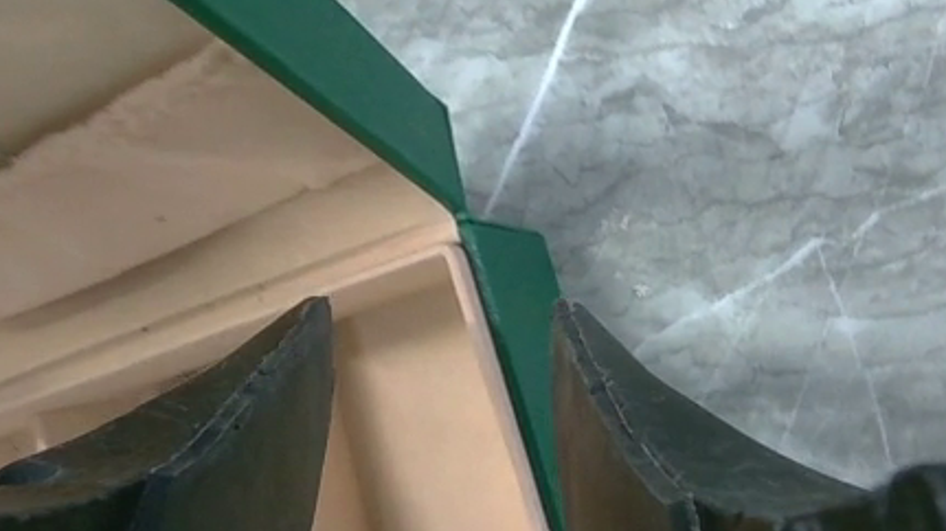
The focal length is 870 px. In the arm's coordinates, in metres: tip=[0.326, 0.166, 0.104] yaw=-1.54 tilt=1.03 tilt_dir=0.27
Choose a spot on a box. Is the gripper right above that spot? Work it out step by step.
Box: at (73, 132)
Going straight down, the gripper lands at: (505, 320)
Error right in the picture ≈ -0.068 m
Error up in the picture ≈ 0.035 m
Picture right, in the arm's axes = (cos(yaw), sin(yaw)) = (cos(-1.54), sin(-1.54)) = (0.031, -1.000)
Picture up, in the arm's axes = (-sin(yaw), cos(yaw)) = (1.000, 0.031)
Move = error right * picture right + error up * picture up = -0.068 * (0.031, -1.000) + 0.035 * (1.000, 0.031) = (0.033, 0.069) m
New position = tip + move = (0.326, 0.166) + (0.033, 0.069) = (0.359, 0.235) m
Distance to move = sqrt(0.033^2 + 0.069^2) = 0.076 m
Lined up (within 0.02 m)? 0.076 >= 0.02, so no
